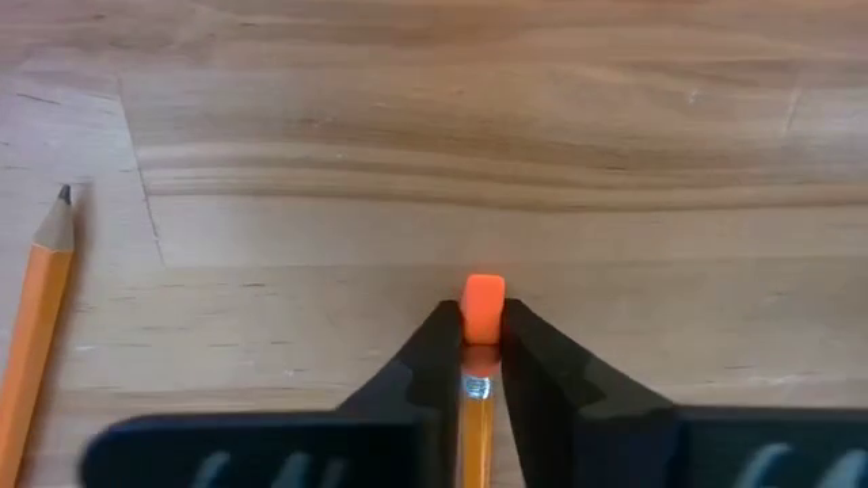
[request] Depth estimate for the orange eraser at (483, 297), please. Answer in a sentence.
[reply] The image puts the orange eraser at (483, 297) at a depth of 9.7 centimetres.
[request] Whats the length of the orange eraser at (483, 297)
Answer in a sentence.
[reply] Measured end to end, the orange eraser at (483, 297) is approximately 1.6 centimetres.
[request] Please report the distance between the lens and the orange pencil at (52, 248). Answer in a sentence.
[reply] The distance between the lens and the orange pencil at (52, 248) is 9.2 centimetres.
